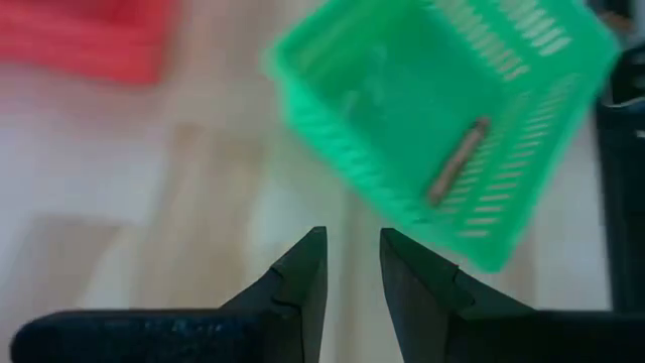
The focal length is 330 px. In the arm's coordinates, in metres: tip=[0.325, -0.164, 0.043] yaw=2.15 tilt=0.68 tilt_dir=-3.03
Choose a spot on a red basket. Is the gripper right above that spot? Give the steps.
Red basket: at (97, 38)
Spot straight below the gripper: (313, 249)
Error right in the image ~ -0.089 m
Error up in the image ~ 0.067 m
Image right, in the arm's axes = (cos(yaw), sin(yaw)) = (cos(2.15), sin(2.15)) = (-0.547, 0.837)
Image up, in the arm's axes = (-sin(yaw), cos(yaw)) = (-0.837, -0.547)
Move = error right * image right + error up * image up = -0.089 * (-0.547, 0.837) + 0.067 * (-0.837, -0.547) = (-0.007, -0.111) m
Goal = tip + move = (0.325, -0.164) + (-0.007, -0.111) = (0.318, -0.275) m
Distance to move = sqrt((-0.007)**2 + (-0.111)**2) = 0.111 m
Lined up (within 0.02 m)? 0.111 >= 0.02, so no
